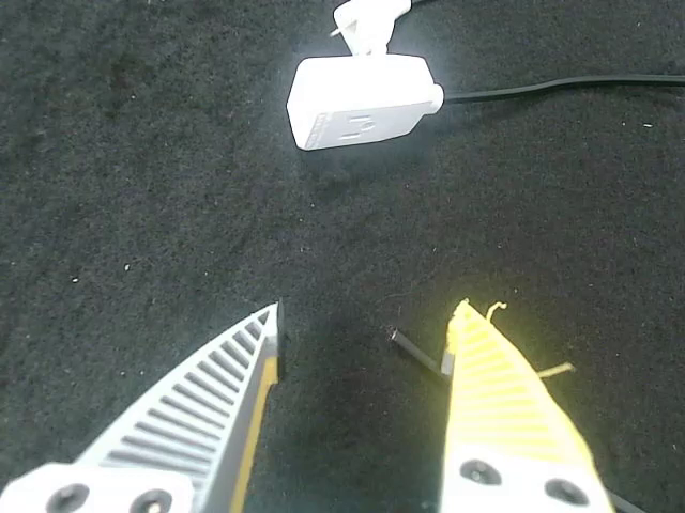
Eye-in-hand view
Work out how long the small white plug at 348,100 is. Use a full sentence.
Tip to tip, the small white plug at 348,100 measures about 5.9cm.
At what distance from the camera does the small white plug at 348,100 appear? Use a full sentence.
The camera is separated from the small white plug at 348,100 by 17.0cm.
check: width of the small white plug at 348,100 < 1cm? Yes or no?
no
